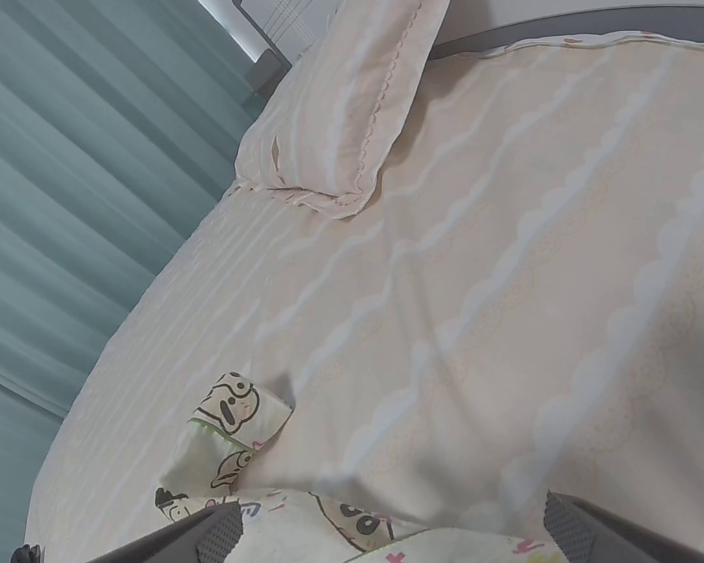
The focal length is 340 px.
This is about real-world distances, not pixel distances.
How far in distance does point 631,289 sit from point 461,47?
1.848ft

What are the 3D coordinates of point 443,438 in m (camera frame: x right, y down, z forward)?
(0.041, 0.070, 0.137)

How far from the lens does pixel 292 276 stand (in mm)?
335

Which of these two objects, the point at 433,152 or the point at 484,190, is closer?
the point at 484,190

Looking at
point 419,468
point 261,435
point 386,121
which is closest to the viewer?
point 419,468

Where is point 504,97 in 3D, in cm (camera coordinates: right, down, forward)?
(15.5, -20.1, 32.0)

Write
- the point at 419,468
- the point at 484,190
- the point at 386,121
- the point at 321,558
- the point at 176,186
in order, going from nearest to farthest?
the point at 321,558 → the point at 419,468 → the point at 484,190 → the point at 386,121 → the point at 176,186

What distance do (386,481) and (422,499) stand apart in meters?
0.02

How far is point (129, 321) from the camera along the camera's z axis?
0.97 metres

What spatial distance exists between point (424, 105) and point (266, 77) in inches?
41.74

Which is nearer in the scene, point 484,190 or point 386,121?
point 484,190

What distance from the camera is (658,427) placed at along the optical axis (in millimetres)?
85

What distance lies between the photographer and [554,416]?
11.3 cm

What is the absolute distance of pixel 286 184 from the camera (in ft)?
1.66

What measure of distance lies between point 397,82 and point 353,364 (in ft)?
1.11

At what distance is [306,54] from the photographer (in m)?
0.77

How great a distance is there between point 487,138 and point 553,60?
0.567 ft

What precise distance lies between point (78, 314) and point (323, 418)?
1.56 metres

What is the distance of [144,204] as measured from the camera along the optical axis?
126.6 cm

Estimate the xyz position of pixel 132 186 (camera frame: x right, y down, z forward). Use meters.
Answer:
(-0.873, -0.403, 1.223)

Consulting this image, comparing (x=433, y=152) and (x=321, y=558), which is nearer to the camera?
(x=321, y=558)

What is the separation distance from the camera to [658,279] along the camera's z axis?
0.12 metres

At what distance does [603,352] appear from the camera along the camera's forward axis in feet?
0.38
